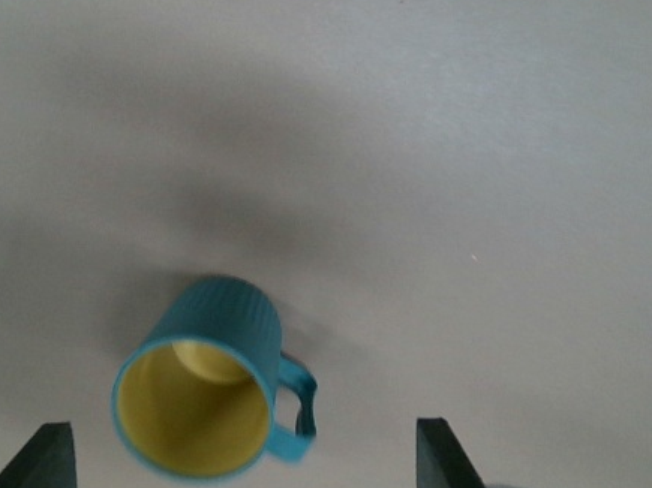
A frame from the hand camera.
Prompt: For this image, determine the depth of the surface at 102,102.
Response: 336 millimeters from the camera.

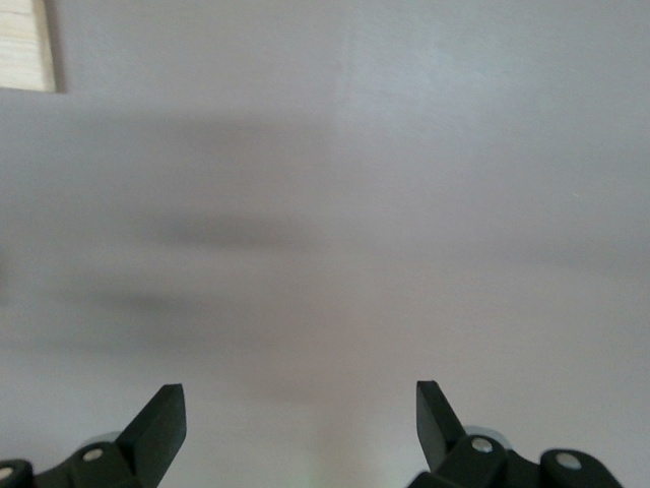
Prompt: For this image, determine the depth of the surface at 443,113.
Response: 396 millimeters from the camera.

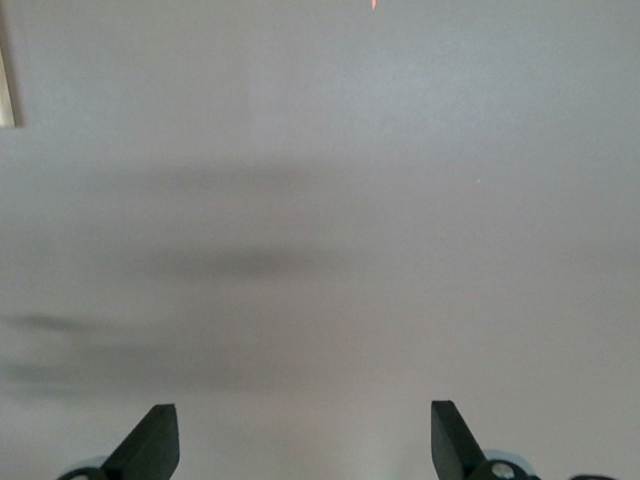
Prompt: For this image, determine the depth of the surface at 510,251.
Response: 531 millimeters from the camera.

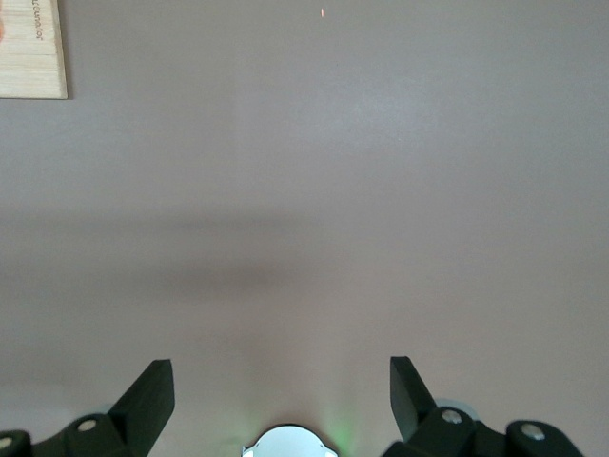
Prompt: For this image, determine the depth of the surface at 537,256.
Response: 644 millimeters from the camera.

